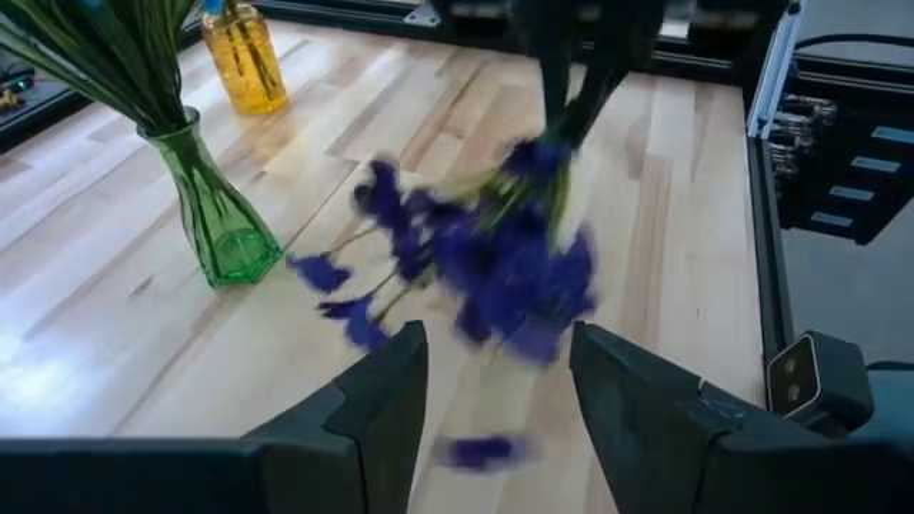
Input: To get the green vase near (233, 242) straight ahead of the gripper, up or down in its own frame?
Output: down
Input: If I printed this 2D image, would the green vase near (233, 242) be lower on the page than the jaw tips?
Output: no
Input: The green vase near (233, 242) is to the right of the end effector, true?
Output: no
